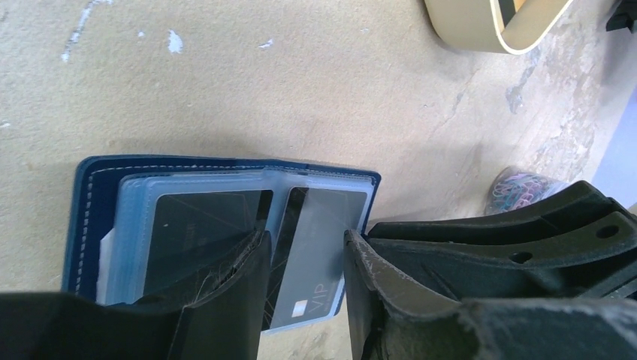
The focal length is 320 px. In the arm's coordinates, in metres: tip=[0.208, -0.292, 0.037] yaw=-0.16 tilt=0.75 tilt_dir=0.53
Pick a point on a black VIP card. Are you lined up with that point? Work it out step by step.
Black VIP card: pixel (324, 211)
Where the gripper would land, going straight down: (287, 222)
Error right in the image ≈ 0.023 m
Error up in the image ≈ 0.000 m
Image right, in the arm's axes = (cos(yaw), sin(yaw)) = (cos(-0.16), sin(-0.16)) = (0.987, -0.159)
Image up, in the arm's axes = (-sin(yaw), cos(yaw)) = (0.159, 0.987)
Move = error right × image right + error up × image up = 0.023 × (0.987, -0.159) + 0.000 × (0.159, 0.987) = (0.023, -0.004) m
Target = tip + move = (0.208, -0.292) + (0.023, -0.004) = (0.231, -0.296) m
Length of the move = √(0.023² + (-0.004)²) = 0.023 m
Lined up (within 0.02 m)? 0.023 ≥ 0.02, so no
